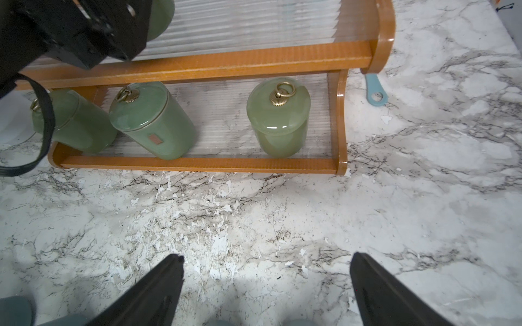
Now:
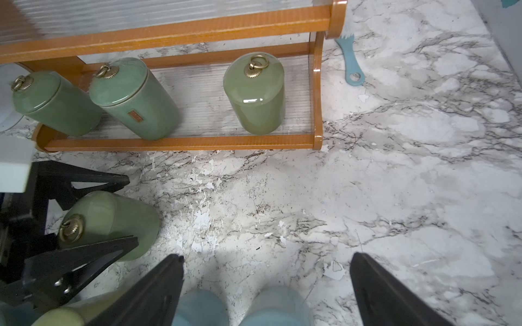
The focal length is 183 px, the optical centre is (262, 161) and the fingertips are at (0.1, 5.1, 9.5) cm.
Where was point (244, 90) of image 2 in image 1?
[268, 116]
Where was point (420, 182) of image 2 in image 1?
[450, 212]
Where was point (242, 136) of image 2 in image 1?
[261, 159]
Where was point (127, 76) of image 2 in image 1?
[147, 100]
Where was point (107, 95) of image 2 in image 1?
[127, 119]
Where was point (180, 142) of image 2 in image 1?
[198, 163]
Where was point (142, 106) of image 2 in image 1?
[161, 129]
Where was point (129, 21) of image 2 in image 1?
[154, 51]
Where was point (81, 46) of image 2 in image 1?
[106, 76]
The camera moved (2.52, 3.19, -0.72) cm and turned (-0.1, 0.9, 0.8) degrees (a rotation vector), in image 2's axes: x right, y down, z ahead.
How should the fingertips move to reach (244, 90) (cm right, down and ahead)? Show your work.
In image 1: (268, 116)
Lens distortion: small
Corrected for the turn = (268, 116) rotated by (0.1, -0.9, -0.8) degrees = (264, 116)
Parallax in y = 116 - 90 = 26 px
Pixels from centre = 116 - 161 = -45 px
Depth = (focal length * move down - pixels from centre * move ahead) / parallax = (183 * 3.19 - (-45) * (-0.72)) / 26 = (583.77 - 32.4) / 26 = 551.37 / 26 = 21.2 cm
Right of the camera: about -2.0 cm
Down from the camera: about -7.8 cm
Offset = (right, down, depth) - fingertips = (-2.0, -7.8, 21.2) - (0.1, 5.1, 9.5) = (-2.1, -12.9, 11.7) cm
Would the fingertips close on that exact spot? no
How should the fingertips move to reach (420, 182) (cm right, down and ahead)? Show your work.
In image 1: (450, 212)
Lens distortion: small
Corrected for the turn = (450, 212) rotated by (0.1, -0.9, -0.8) degrees = (445, 208)
Parallax in y = 208 - 182 = 26 px
Pixels from centre = 208 - 161 = 47 px
Depth = (focal length * move down - pixels from centre * move ahead) / parallax = (183 * 3.19 - 47 * (-0.72)) / 26 = (583.77 - (-33.84)) / 26 = 617.61 / 26 = 23.8 cm
Right of the camera: about 20.7 cm
Down from the camera: about 2.5 cm
Offset = (right, down, depth) - fingertips = (20.7, 2.5, 23.8) - (0.1, 5.1, 9.5) = (20.6, -2.6, 14.3) cm
Would the fingertips close on that exact spot? no
